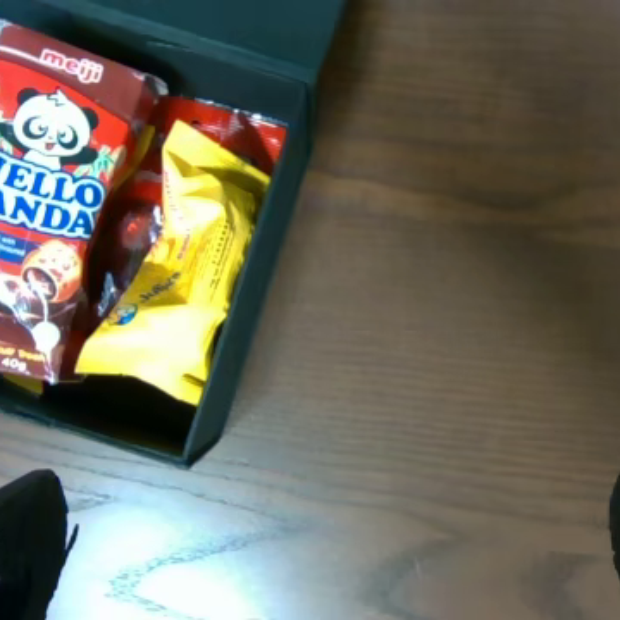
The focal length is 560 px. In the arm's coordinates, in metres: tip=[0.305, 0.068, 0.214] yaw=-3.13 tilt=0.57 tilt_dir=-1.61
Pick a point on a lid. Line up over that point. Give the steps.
Lid: pixel (267, 33)
Where the gripper would land: (316, 424)
Error right in the picture ≈ -0.026 m
Error up in the picture ≈ 0.182 m
Picture right, in the arm's axes = (cos(yaw), sin(yaw)) = (cos(-3.13), sin(-3.13)) = (-1.000, -0.012)
Picture up, in the arm's axes = (-sin(yaw), cos(yaw)) = (0.012, -1.000)
Move = error right × picture right + error up × picture up = -0.026 × (-1.000, -0.012) + 0.182 × (0.012, -1.000) = (0.028, -0.182) m
Target = tip + move = (0.305, 0.068) + (0.028, -0.182) = (0.333, -0.114) m
Distance to move = √(0.028² + (-0.182)²) = 0.184 m
Lined up to begin with (within 0.02 m)? 0.184 ≥ 0.02, so no
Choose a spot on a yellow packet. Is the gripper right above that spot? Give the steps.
Yellow packet: pixel (148, 345)
Where the gripper would land: (316, 424)
Error right in the picture ≈ -0.074 m
Error up in the picture ≈ 0.038 m
Picture right, in the arm's axes = (cos(yaw), sin(yaw)) = (cos(-3.13), sin(-3.13)) = (-1.000, -0.012)
Picture up, in the arm's axes = (-sin(yaw), cos(yaw)) = (0.012, -1.000)
Move = error right × picture right + error up × picture up = -0.074 × (-1.000, -0.012) + 0.038 × (0.012, -1.000) = (0.074, -0.037) m
Target = tip + move = (0.305, 0.068) + (0.074, -0.037) = (0.379, 0.031) m
Distance to move = √(0.074² + (-0.037)²) = 0.083 m
Lined up (within 0.02 m)? 0.083 ≥ 0.02, so no
